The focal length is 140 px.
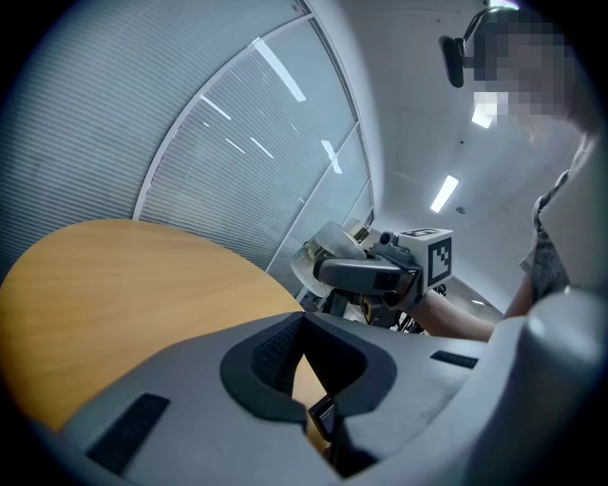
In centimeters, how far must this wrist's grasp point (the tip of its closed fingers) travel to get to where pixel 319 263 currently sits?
4.6

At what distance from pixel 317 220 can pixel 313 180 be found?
1.659 feet

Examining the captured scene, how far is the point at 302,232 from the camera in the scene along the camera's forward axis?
154.0 cm

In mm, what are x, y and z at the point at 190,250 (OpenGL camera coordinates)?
(-511, -30, -551)

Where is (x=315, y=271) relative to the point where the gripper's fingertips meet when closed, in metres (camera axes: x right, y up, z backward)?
(0.004, 0.025, -0.030)

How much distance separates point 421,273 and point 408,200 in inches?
173.05

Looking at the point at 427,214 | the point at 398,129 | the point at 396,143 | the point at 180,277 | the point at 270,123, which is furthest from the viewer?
the point at 427,214

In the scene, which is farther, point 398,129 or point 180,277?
point 398,129

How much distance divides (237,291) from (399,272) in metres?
0.531

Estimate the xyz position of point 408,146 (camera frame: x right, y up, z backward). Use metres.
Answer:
(2.010, 1.875, -2.090)

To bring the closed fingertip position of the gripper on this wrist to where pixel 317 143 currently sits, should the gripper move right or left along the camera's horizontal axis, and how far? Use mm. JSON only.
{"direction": "right", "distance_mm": 109}

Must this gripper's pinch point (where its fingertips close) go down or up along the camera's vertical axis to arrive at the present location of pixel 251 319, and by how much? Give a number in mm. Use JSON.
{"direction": "down", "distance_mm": 190}

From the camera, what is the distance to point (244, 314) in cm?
41.8

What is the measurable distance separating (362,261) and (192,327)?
0.397 metres

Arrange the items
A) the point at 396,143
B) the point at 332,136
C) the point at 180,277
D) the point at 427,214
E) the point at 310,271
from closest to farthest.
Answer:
1. the point at 310,271
2. the point at 180,277
3. the point at 332,136
4. the point at 396,143
5. the point at 427,214

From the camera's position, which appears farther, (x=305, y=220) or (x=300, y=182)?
(x=305, y=220)

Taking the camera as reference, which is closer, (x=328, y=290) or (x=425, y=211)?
(x=328, y=290)

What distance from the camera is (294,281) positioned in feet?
6.623

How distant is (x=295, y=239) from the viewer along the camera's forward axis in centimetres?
152.4

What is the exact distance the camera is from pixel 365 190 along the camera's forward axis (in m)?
2.278

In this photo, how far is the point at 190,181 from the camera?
1.929 ft

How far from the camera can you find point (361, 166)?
176.2 cm

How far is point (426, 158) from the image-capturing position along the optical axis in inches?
80.52

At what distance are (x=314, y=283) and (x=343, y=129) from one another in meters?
1.565

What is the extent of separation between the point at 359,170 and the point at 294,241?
1.334m

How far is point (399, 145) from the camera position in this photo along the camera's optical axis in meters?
2.203

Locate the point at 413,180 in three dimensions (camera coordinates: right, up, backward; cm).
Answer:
(253.1, 144.9, -267.3)
